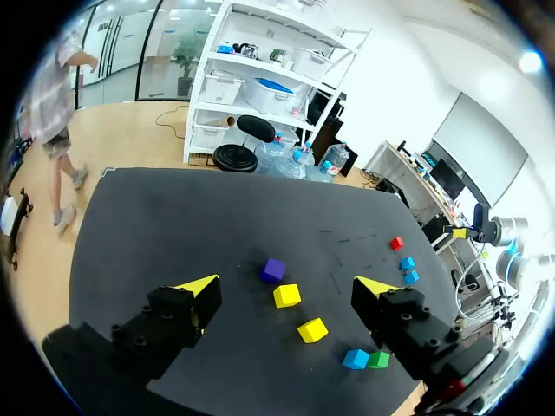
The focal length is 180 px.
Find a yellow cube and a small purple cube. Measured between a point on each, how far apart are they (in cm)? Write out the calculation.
Yellow cube: at (286, 295), depth ≈ 25.2 cm
Small purple cube: at (272, 273), depth ≈ 26.8 cm
Gap in the image plane ≈ 3.6 cm
Depth gap = 26.8 - 25.2 = 1.6 cm
Straight-line distance = sqrt(gap in the image plane^2 + depth gap^2) = sqrt(3.6^2 + 1.6^2) = 3.9 cm
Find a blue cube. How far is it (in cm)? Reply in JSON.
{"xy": [355, 360], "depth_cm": 20.7}
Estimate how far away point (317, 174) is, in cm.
139.4
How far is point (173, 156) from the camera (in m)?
1.392
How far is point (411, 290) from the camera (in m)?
0.066
